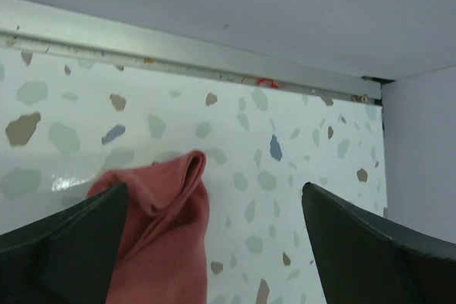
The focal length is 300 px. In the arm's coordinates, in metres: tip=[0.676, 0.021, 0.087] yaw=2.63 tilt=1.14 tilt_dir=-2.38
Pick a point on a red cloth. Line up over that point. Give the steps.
Red cloth: at (159, 284)
Going straight down, the gripper lands at: (179, 194)
Error right in the image ≈ -0.008 m
Error up in the image ≈ -0.053 m
Image right, in the arm's axes = (cos(yaw), sin(yaw)) = (cos(2.63), sin(2.63)) = (-0.872, 0.490)
Image up, in the arm's axes = (-sin(yaw), cos(yaw)) = (-0.490, -0.872)
Move = error right · image right + error up · image up = -0.008 · (-0.872, 0.490) + (-0.053) · (-0.490, -0.872) = (0.033, 0.042) m
Goal = tip + move = (0.676, 0.021) + (0.033, 0.042) = (0.709, 0.063) m
Distance to move = √(0.033² + 0.042²) = 0.053 m
Lined up before moving (within 0.02 m)? 0.053 ≥ 0.02, so no
